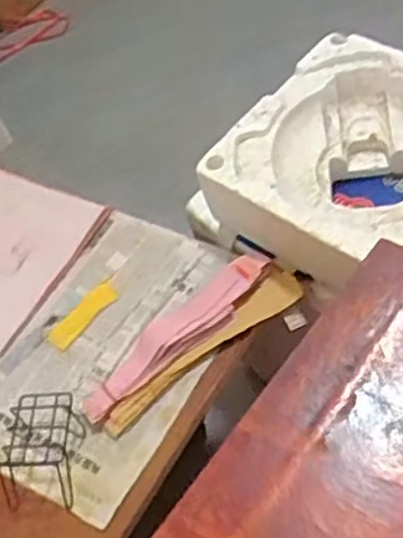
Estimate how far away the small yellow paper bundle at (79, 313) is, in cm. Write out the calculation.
Endpoints: (113, 284), (52, 345)
Real size ≈ 11.4 cm
Size in pixels = √((113 - 52)² + (345 - 284)²) = 86 px
Focal length ≈ 740 px
Distance = focal length × real size / size in pixels = 740 × 11.4 / 86 = 98.1 cm
